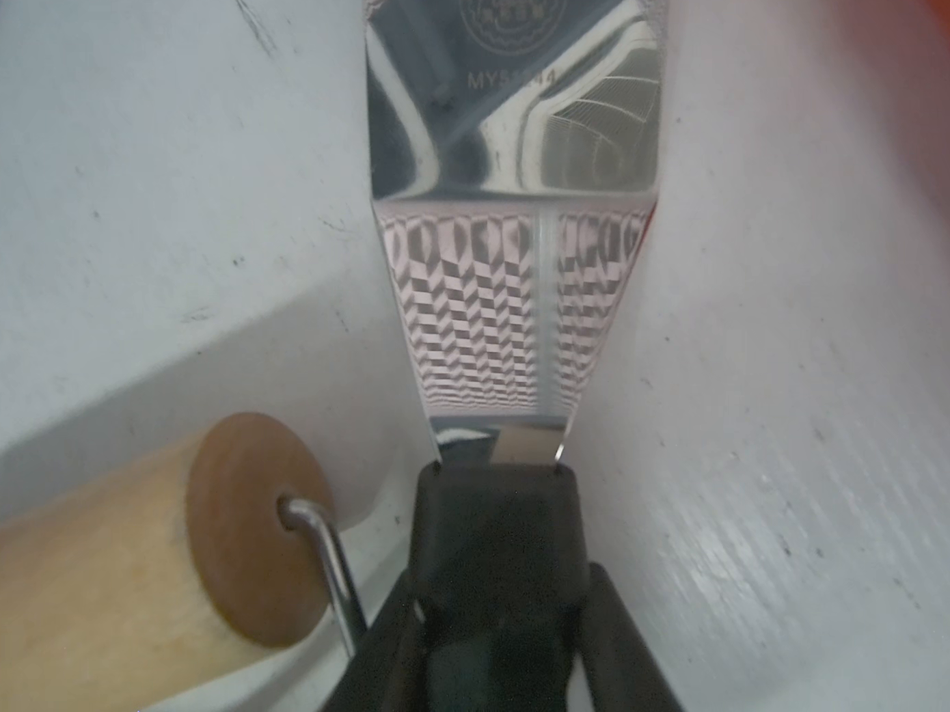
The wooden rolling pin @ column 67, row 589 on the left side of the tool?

yep

